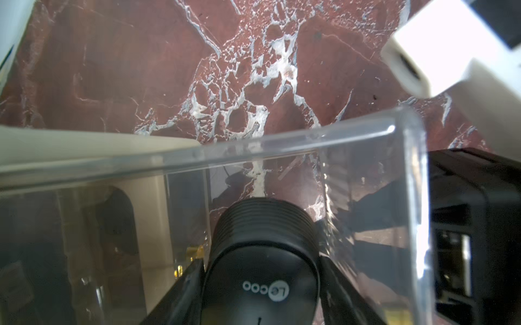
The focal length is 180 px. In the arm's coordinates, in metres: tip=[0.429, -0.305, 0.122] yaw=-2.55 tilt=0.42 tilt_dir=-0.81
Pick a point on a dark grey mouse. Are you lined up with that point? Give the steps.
Dark grey mouse: pixel (264, 253)
Going straight down, the gripper lands at: (260, 264)
Error right in the picture ≈ 0.003 m
Error up in the picture ≈ 0.016 m
Picture right, in the arm's axes = (cos(yaw), sin(yaw)) = (cos(-2.55), sin(-2.55)) = (-0.830, -0.558)
Picture up, in the arm's axes = (-sin(yaw), cos(yaw)) = (0.558, -0.830)
Move = error right × picture right + error up × picture up = 0.003 × (-0.830, -0.558) + 0.016 × (0.558, -0.830) = (0.006, -0.015) m
Goal = tip + move = (0.429, -0.305) + (0.006, -0.015) = (0.435, -0.320) m
Length of the move = √(0.006² + (-0.015)²) = 0.016 m
Lined up (within 0.02 m)? 0.016 < 0.02, so yes
